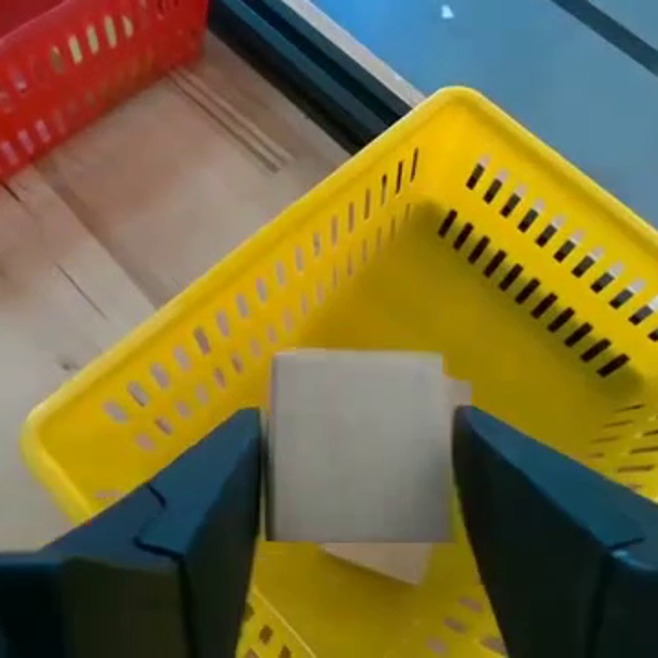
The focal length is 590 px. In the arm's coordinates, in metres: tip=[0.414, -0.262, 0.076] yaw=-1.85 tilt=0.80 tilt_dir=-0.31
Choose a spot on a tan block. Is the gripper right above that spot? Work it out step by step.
Tan block: at (355, 448)
Going straight down, the gripper lands at: (360, 431)
Error right in the image ≈ -0.002 m
Error up in the image ≈ -0.006 m
Image right, in the arm's axes = (cos(yaw), sin(yaw)) = (cos(-1.85), sin(-1.85)) = (-0.276, -0.961)
Image up, in the arm's axes = (-sin(yaw), cos(yaw)) = (0.961, -0.276)
Move = error right × image right + error up × image up = -0.002 × (-0.276, -0.961) + (-0.006) × (0.961, -0.276) = (-0.005, 0.004) m
New position = tip + move = (0.414, -0.262) + (-0.005, 0.004) = (0.409, -0.258) m
Length of the move = √((-0.005)² + 0.004²) = 0.006 m
Lined up (within 0.02 m)? 0.006 < 0.02, so yes
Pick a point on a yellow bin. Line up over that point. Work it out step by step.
Yellow bin: at (571, 300)
Going straight down, the gripper lands at: (360, 431)
Error right in the image ≈ 0.074 m
Error up in the image ≈ 0.059 m
Image right, in the arm's axes = (cos(yaw), sin(yaw)) = (cos(-1.85), sin(-1.85)) = (-0.276, -0.961)
Image up, in the arm's axes = (-sin(yaw), cos(yaw)) = (0.961, -0.276)
Move = error right × image right + error up × image up = 0.074 × (-0.276, -0.961) + 0.059 × (0.961, -0.276) = (0.036, -0.087) m
New position = tip + move = (0.414, -0.262) + (0.036, -0.087) = (0.450, -0.349) m
Length of the move = √(0.036² + (-0.087)²) = 0.094 m
Lined up before the move (within 0.02 m)? 0.094 ≥ 0.02, so no
